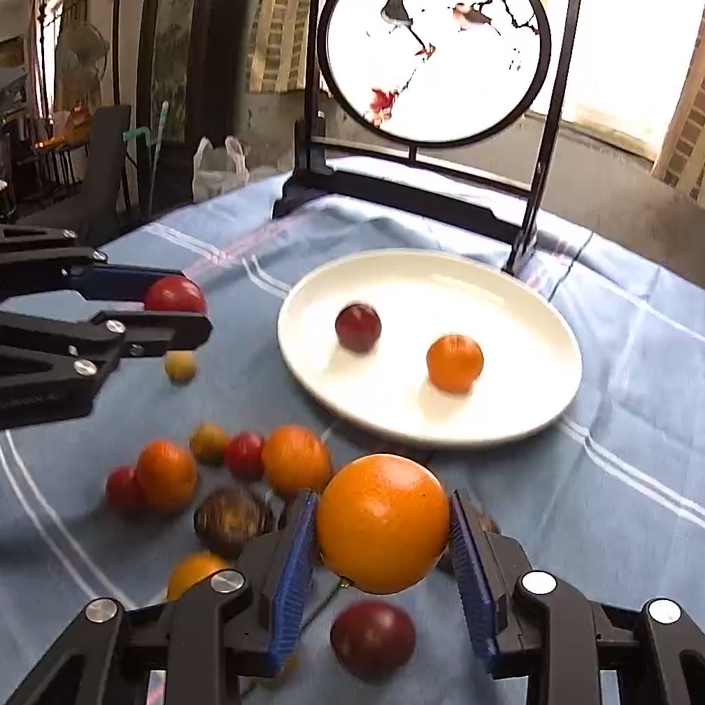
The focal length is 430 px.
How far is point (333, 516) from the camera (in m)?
0.11
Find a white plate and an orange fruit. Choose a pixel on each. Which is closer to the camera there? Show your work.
White plate: at (426, 296), depth: about 43.0 cm
Orange fruit: at (383, 510), depth: about 10.8 cm
Compare the depths: 10.8 < 43.0
Closer: orange fruit
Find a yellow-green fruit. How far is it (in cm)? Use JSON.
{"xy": [181, 366], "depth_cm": 31.3}
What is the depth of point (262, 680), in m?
0.17
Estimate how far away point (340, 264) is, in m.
0.41
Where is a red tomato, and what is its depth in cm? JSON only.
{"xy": [173, 293], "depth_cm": 17.0}
